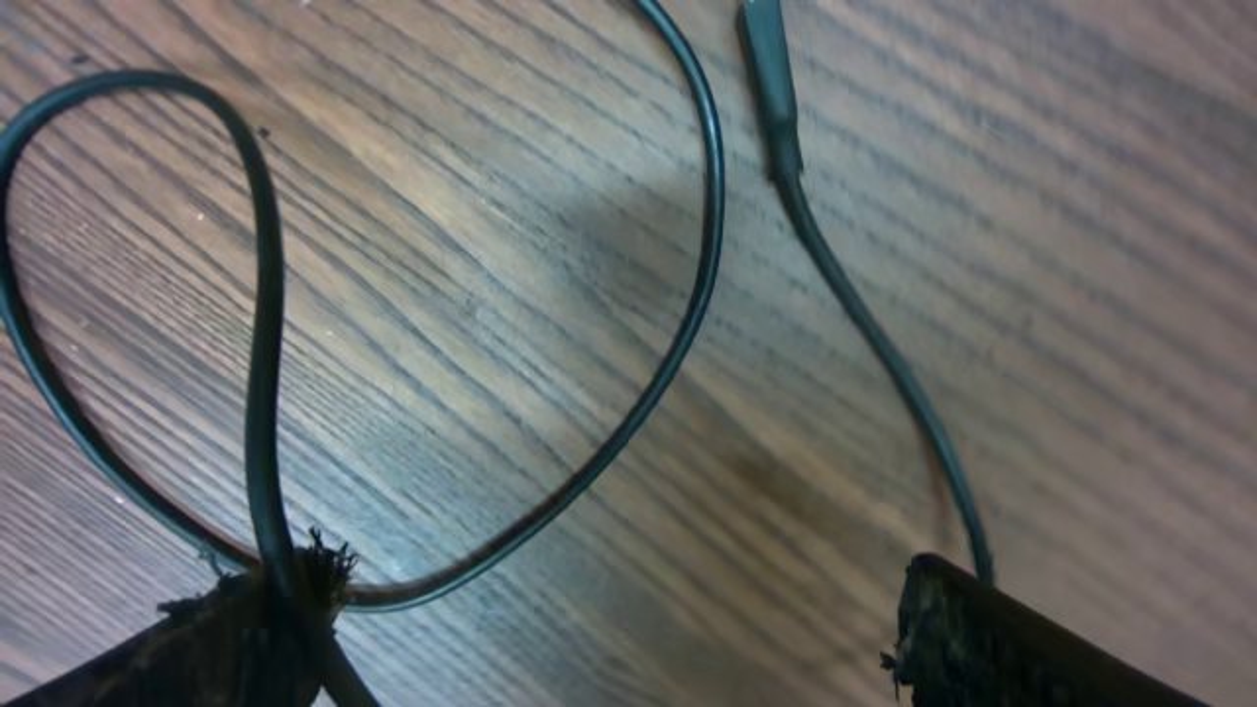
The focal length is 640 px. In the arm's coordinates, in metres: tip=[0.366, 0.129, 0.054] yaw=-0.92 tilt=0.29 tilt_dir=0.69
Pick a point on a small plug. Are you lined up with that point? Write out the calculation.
Small plug: pixel (788, 169)
Spot straight below the gripper: (626, 459)
Error right in the image: about 0.036 m
Error up in the image: about 0.069 m
Image right, in the arm's axes = (cos(yaw), sin(yaw)) = (cos(-0.92), sin(-0.92)) = (0.606, -0.796)
Image up, in the arm's axes = (-sin(yaw), cos(yaw)) = (0.796, 0.606)
Move = error right * image right + error up * image up = 0.036 * (0.606, -0.796) + 0.069 * (0.796, 0.606) = (0.077, 0.013) m
Target = tip + move = (0.366, 0.129) + (0.077, 0.013) = (0.443, 0.142) m
Length of the move = sqrt(0.077^2 + 0.013^2) = 0.078 m
Lined up (within 0.02 m)? 0.078 >= 0.02, so no
